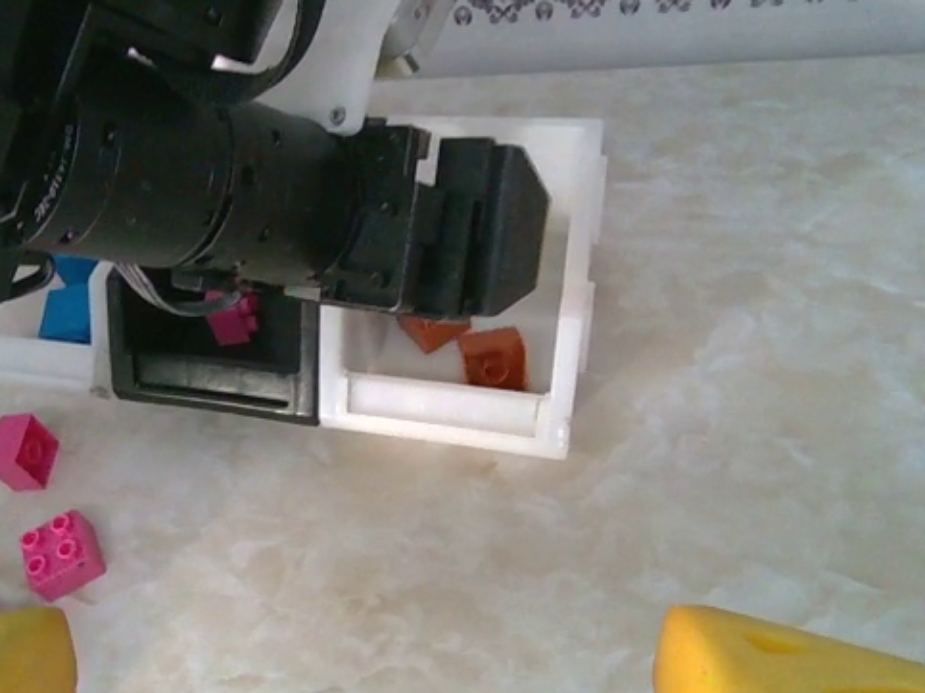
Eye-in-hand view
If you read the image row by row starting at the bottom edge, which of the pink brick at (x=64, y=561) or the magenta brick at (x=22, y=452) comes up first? the pink brick
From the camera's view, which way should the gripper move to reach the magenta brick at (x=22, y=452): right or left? left
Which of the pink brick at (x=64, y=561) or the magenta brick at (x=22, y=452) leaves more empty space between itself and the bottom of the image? the magenta brick
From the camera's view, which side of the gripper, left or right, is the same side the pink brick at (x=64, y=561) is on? left
